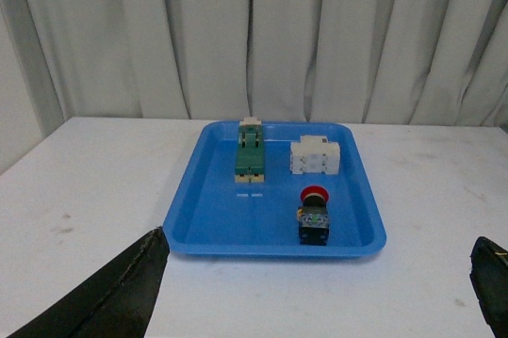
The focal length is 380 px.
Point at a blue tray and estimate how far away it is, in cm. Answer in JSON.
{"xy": [218, 217], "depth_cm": 50.9}
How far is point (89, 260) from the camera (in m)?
0.439
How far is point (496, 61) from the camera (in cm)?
67.3
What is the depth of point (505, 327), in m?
0.086
